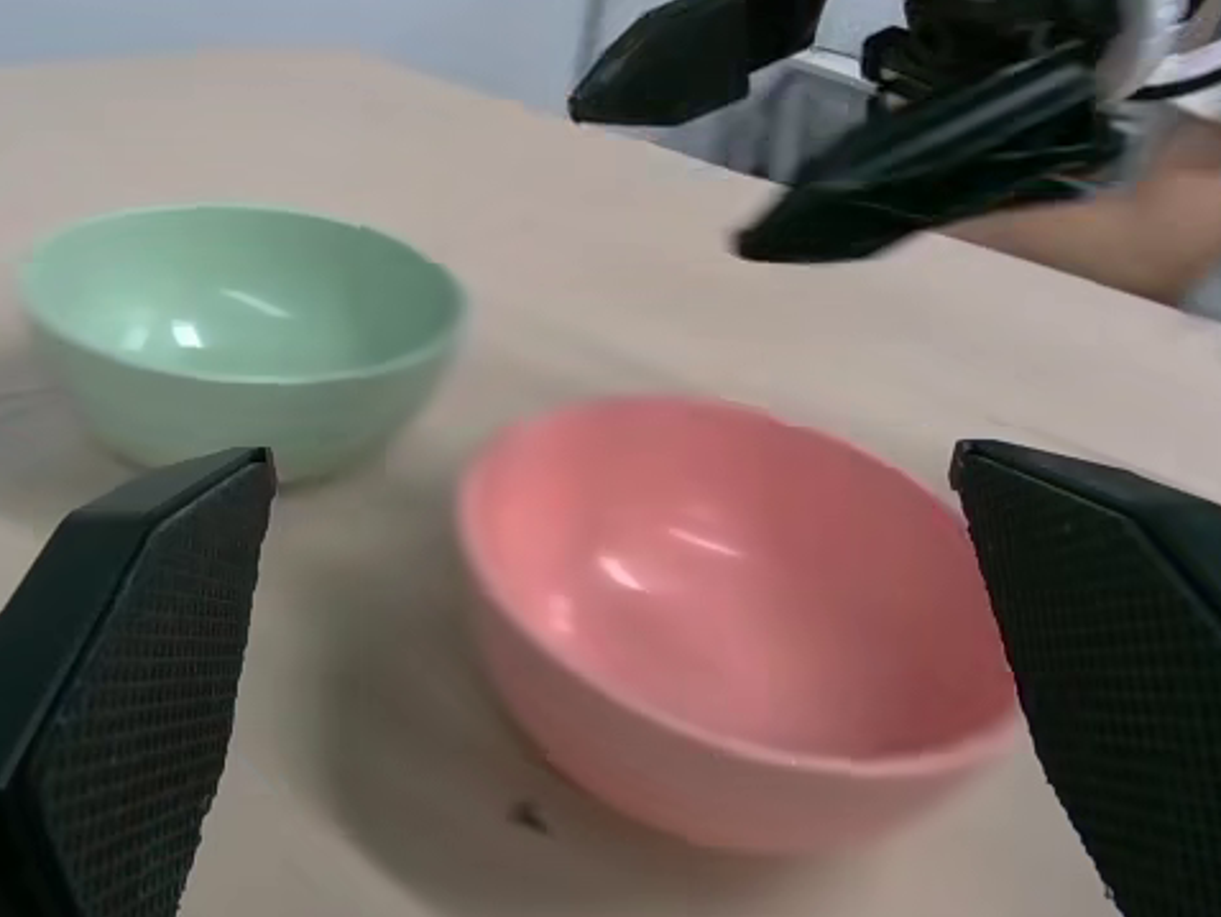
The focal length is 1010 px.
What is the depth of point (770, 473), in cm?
28.9
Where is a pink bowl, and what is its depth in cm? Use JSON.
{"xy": [736, 627], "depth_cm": 27.2}
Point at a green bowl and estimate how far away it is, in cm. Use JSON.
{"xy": [203, 328], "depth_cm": 36.2}
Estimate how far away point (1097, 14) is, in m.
0.209
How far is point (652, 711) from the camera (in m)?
0.182
